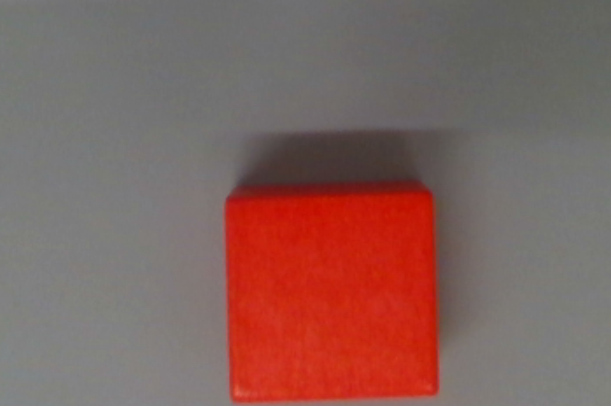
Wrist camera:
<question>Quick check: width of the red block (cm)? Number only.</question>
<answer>4.4</answer>
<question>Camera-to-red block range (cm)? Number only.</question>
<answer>22.5</answer>
